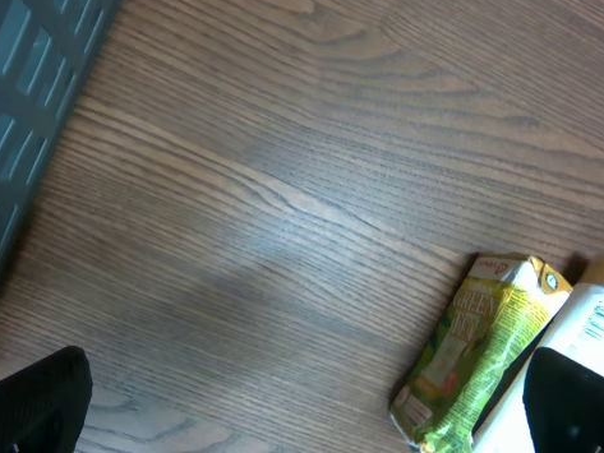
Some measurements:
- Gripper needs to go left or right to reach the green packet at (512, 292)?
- I'd say right.
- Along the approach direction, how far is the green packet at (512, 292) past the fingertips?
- Still 13 centimetres.
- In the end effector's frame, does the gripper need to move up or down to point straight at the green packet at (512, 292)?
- Move down.
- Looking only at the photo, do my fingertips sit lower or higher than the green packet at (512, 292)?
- In the photo, the fingertips appear lower than the green packet at (512, 292).
